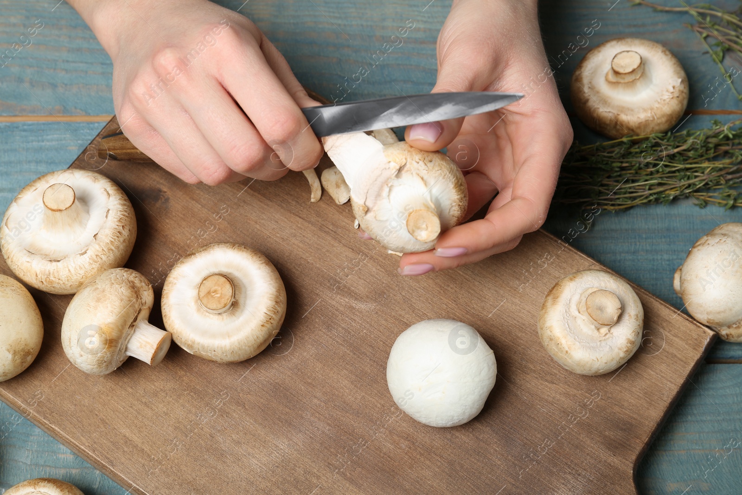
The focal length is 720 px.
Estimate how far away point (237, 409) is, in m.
0.345
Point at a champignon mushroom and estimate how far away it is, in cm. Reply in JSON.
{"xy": [399, 190], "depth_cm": 29.1}
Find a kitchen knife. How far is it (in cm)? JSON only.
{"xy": [361, 115], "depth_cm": 29.9}
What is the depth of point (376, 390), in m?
0.348
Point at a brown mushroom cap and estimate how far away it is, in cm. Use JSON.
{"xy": [223, 302], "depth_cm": 32.3}
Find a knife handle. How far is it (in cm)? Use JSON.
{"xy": [135, 155], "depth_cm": 36.9}
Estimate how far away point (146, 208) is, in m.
0.376
